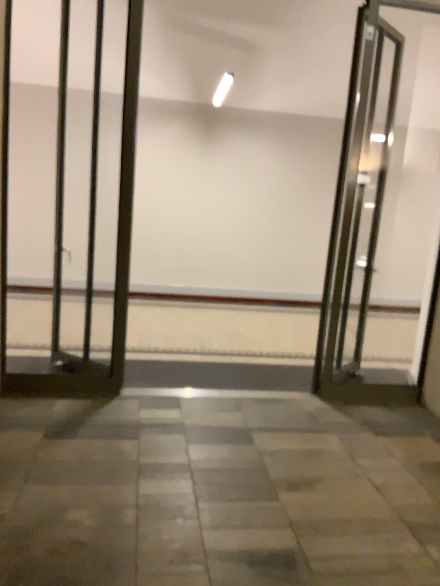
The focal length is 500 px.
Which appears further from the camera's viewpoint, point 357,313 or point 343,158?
point 357,313

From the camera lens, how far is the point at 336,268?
3977 millimetres

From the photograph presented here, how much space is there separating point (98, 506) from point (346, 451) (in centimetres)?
167

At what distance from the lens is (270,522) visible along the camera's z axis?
8.08 feet

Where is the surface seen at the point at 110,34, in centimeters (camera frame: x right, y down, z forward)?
(-96, -222, 436)

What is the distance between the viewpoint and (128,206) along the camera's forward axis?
11.9 feet

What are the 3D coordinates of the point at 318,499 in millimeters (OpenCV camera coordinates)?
(542, 1160, 2705)

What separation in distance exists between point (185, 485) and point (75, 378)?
5.19 ft

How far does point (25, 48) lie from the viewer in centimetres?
354

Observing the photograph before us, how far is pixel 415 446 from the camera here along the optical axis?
3459mm

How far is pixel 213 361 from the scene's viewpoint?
4.70 metres

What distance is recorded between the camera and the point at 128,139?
11.8ft

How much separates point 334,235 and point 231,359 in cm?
161

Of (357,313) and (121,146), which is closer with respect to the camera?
(121,146)

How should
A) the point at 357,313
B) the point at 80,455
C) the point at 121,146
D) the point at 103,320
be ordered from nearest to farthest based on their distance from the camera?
the point at 80,455 → the point at 121,146 → the point at 103,320 → the point at 357,313

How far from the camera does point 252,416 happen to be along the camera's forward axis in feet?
12.1

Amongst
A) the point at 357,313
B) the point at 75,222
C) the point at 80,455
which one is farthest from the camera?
the point at 357,313

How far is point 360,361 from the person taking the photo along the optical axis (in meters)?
4.82

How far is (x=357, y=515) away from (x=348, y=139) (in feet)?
8.56

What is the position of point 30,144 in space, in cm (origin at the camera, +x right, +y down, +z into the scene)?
(-138, -104, 361)

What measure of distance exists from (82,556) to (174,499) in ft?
1.92

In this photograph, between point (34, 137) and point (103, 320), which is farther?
point (103, 320)

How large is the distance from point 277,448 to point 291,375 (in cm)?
138
